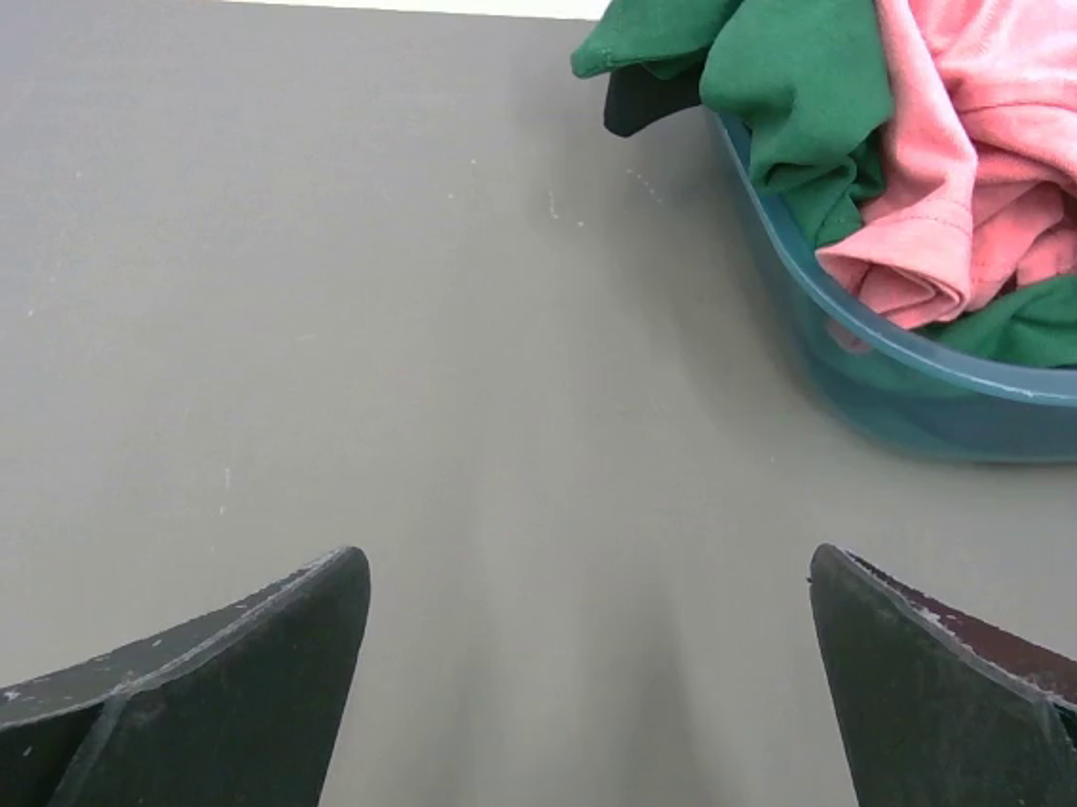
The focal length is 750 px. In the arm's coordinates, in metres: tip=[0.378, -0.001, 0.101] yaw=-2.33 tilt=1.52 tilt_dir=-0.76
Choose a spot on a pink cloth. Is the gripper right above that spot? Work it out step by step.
Pink cloth: at (1049, 114)
Where the gripper would land: (573, 708)
Gap right in the image ~ 0.137 m
Gap up in the image ~ 0.145 m
Image right, in the arm's axes = (cos(yaw), sin(yaw)) = (cos(-2.33), sin(-2.33)) = (-0.688, -0.725)
Image up, in the arm's axes = (-sin(yaw), cos(yaw)) = (0.725, -0.688)
Move = gap right * image right + gap up * image up = 0.137 * (-0.688, -0.725) + 0.145 * (0.725, -0.688) = (0.011, -0.199) m
New position = tip + move = (0.378, -0.001) + (0.011, -0.199) = (0.389, -0.200) m
Distance to move = sqrt(0.011**2 + (-0.199)**2) = 0.199 m
Lined up (within 0.02 m)? 0.199 >= 0.02, so no
